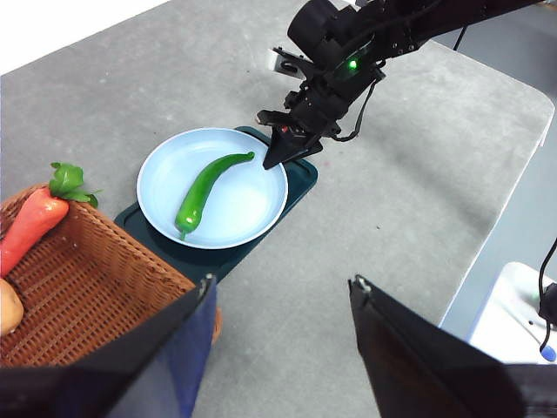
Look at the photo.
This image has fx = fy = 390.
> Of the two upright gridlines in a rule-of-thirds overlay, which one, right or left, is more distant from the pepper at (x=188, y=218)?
Right.
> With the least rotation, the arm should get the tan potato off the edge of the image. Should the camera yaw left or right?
Right.
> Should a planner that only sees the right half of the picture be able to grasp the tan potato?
No.
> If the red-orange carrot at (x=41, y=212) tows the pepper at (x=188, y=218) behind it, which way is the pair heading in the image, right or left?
Left.
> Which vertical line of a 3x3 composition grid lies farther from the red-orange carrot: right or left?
Right.
